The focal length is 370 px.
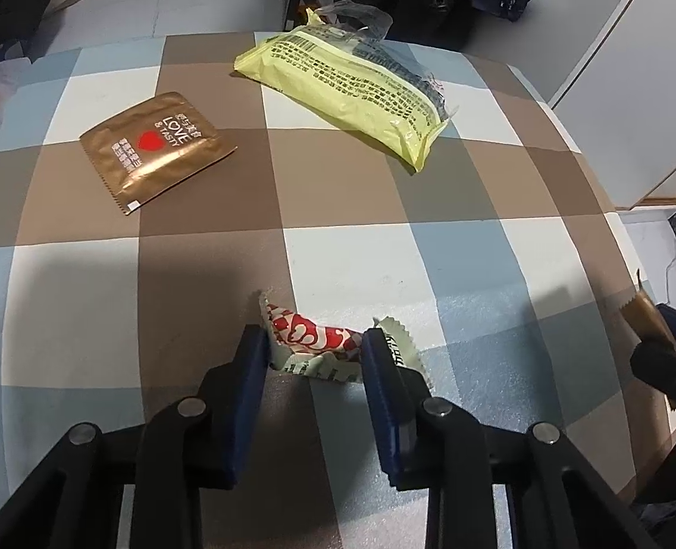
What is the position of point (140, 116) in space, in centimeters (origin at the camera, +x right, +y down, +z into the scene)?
(-10.1, -8.1, 15.6)

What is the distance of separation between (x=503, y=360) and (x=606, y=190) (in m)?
0.793

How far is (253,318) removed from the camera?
137mm

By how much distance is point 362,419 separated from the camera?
5.24 inches

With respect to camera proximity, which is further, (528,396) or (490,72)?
(490,72)

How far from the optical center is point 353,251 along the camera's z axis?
162 millimetres

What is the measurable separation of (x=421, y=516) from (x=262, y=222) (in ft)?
0.466

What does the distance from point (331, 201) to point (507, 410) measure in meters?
0.130

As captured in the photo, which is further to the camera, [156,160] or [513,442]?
[156,160]

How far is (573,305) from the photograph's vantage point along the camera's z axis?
7.39 inches

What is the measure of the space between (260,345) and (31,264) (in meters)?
0.109

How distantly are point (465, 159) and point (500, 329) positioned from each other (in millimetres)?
108

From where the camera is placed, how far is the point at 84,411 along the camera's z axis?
0.103 metres

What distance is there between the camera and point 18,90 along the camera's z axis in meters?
0.145

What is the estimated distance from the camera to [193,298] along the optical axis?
0.133 m

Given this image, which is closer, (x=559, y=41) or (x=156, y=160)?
(x=156, y=160)

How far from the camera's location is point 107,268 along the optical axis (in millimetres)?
127

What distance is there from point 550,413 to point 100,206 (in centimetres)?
23.7

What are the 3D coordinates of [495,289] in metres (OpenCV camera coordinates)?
(0.081, 0.009, 0.176)

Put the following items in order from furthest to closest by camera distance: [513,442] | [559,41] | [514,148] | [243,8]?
[243,8] → [559,41] → [514,148] → [513,442]

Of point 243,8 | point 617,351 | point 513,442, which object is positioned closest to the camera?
point 513,442

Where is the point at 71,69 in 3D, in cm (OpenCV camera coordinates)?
(-17.1, -13.1, 16.2)

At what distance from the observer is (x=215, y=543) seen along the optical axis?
9.8cm
